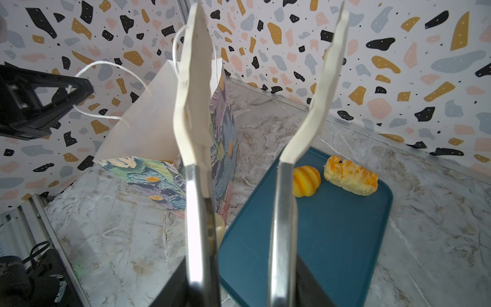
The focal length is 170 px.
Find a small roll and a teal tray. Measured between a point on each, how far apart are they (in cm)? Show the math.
Small roll: at (346, 175), depth ≈ 39.4 cm
Teal tray: at (341, 219), depth ≈ 38.4 cm
Gap across the image ≈ 9.2 cm
Depth gap = 39.4 − 38.4 = 1.0 cm
Straight-line distance = √(gap across the image² + depth gap²) = √(9.2² + 1.0²) = 9.3 cm
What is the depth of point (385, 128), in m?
0.496
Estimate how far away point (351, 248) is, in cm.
35.2
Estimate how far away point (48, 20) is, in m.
0.418
